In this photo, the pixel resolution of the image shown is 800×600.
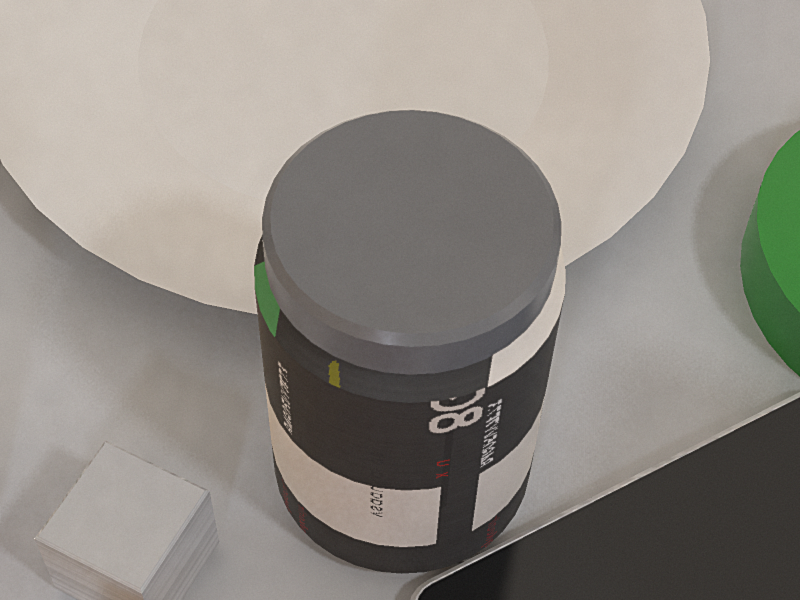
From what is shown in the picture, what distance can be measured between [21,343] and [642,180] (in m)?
0.20

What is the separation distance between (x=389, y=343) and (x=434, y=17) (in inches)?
9.37

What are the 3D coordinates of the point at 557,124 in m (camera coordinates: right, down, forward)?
(0.053, -0.059, 0.484)

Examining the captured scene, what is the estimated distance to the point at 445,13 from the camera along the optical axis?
51.7 cm

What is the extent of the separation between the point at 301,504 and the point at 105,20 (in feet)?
0.69

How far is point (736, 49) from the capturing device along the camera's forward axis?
1.690 ft

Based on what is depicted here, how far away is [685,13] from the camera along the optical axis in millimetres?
499

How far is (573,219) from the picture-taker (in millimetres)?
449

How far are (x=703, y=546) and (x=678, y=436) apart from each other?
4.0cm

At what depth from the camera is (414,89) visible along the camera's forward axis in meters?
0.50

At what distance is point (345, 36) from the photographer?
50.9cm

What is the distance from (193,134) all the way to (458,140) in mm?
169

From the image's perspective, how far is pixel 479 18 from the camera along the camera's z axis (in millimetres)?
516

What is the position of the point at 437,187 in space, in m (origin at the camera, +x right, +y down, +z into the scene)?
(0.008, -0.025, 0.327)

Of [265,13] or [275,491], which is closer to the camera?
[275,491]

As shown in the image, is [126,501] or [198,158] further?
[198,158]

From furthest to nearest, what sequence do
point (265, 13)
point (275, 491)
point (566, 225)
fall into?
point (265, 13) > point (566, 225) > point (275, 491)

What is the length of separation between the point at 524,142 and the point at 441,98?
1.33 inches

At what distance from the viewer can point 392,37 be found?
510 mm

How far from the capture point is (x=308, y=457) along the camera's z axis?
35.7 cm

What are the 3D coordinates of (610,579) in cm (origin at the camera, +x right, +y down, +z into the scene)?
(5.6, 7.5, 38.9)

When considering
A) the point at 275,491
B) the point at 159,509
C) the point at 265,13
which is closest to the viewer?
the point at 159,509

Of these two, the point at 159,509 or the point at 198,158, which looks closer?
the point at 159,509
